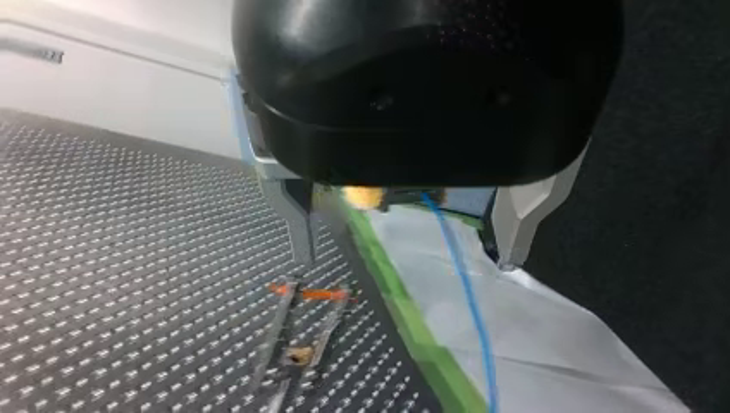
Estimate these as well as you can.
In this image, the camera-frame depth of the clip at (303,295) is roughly 23 cm.
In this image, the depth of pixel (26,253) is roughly 45 cm.
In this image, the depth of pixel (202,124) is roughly 125 cm.
